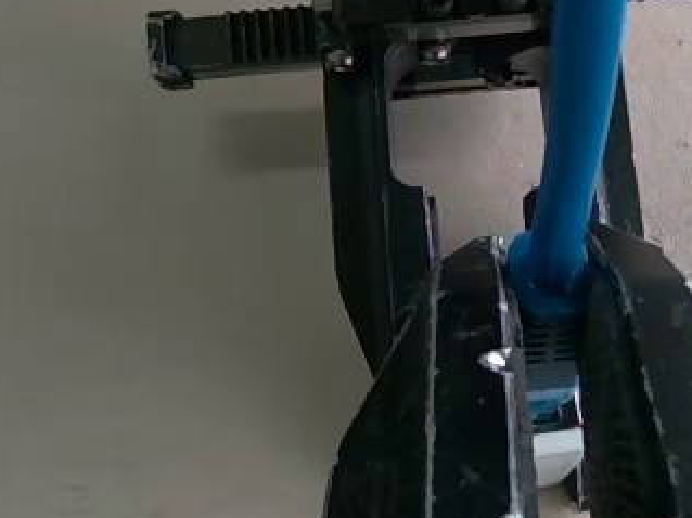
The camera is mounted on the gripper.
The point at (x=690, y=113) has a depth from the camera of 158 mm.
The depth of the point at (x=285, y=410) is 146 mm.
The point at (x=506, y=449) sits 62 mm from the camera.
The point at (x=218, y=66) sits 140 mm from the camera.
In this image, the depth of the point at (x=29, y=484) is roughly 150 mm.
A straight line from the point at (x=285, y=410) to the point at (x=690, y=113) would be 94 mm long.
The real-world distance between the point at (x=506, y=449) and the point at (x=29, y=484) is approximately 109 mm.
